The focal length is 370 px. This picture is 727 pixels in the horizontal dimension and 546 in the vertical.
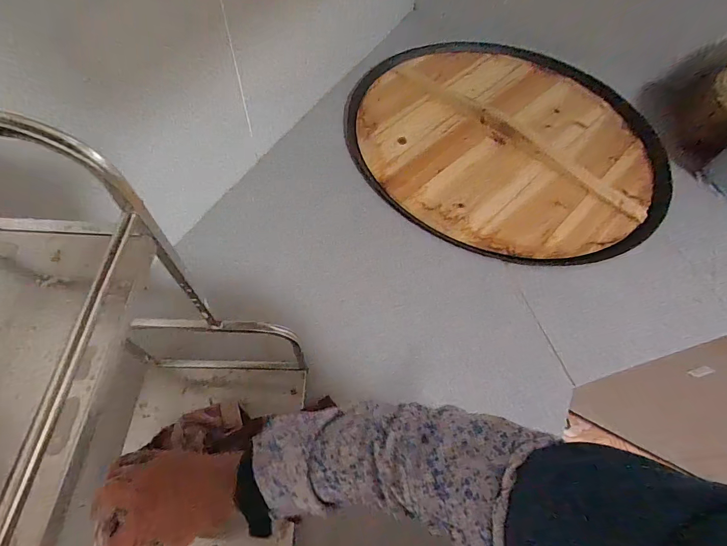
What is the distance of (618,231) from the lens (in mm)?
732

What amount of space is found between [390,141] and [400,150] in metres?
0.034

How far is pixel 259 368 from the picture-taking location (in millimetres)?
514

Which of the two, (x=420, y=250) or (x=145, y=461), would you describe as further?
(x=420, y=250)

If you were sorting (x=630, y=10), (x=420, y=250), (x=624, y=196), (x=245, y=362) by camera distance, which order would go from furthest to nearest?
(x=630, y=10)
(x=624, y=196)
(x=420, y=250)
(x=245, y=362)

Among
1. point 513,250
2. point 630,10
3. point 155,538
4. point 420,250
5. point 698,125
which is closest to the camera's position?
point 155,538

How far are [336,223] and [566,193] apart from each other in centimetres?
48.8

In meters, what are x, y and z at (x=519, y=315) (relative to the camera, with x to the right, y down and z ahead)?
(0.247, 0.067, 0.578)

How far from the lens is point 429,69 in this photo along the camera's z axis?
96.4cm

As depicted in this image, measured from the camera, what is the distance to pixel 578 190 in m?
0.777

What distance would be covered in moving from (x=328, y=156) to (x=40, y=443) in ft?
2.272

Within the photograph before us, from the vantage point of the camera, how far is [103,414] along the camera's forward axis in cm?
44.3

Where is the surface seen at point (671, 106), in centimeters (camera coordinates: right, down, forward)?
(77.9, -42.0, 92.3)

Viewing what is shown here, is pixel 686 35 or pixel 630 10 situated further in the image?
pixel 630 10

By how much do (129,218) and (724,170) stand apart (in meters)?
1.058

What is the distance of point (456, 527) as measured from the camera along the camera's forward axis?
0.243m

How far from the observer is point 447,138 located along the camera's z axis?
0.822 metres

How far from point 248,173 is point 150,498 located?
1.815ft

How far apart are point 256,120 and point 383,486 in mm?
728

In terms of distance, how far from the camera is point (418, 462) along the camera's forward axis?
28.2 cm

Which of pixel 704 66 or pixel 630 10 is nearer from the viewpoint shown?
pixel 704 66

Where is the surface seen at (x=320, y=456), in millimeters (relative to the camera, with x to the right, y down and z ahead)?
(-38, 161, 322)

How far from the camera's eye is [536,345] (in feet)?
1.844
